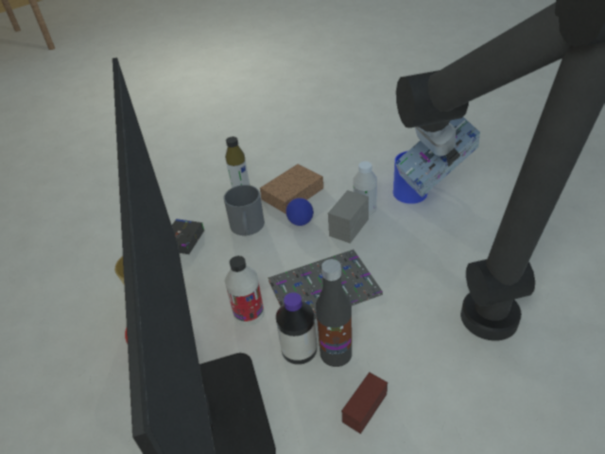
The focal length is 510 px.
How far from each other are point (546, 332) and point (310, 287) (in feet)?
1.499

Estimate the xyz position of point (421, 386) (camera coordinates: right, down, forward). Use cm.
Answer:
(20.5, 27.6, 88.5)

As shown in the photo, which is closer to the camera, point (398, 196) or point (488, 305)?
point (488, 305)

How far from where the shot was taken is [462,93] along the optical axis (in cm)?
71.4

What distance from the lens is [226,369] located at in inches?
36.56

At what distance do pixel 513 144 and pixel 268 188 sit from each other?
69.5 centimetres

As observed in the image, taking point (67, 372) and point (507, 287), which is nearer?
point (507, 287)

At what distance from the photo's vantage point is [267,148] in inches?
58.77

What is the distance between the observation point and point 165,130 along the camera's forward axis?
1.621 meters

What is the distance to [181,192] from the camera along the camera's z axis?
1.364 m

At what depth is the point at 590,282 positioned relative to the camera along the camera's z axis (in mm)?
1029

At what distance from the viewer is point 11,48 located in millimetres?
2271

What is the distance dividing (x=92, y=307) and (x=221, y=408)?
0.395 meters

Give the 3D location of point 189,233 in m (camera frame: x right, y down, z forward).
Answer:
(-0.264, 0.014, 1.194)

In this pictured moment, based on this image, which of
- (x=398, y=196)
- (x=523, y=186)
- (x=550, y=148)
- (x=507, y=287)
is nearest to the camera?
(x=550, y=148)

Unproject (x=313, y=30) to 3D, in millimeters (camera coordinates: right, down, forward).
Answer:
(46, -828, 2159)

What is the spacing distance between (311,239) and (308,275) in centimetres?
12.3

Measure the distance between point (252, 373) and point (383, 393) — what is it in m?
0.234

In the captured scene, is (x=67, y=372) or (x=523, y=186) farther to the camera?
(x=67, y=372)

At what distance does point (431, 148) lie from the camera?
955 millimetres

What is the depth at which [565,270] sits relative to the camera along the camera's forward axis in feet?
3.465

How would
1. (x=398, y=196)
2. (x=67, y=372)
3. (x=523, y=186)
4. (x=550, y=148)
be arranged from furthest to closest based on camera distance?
(x=398, y=196), (x=67, y=372), (x=523, y=186), (x=550, y=148)

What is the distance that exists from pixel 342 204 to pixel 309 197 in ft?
0.517
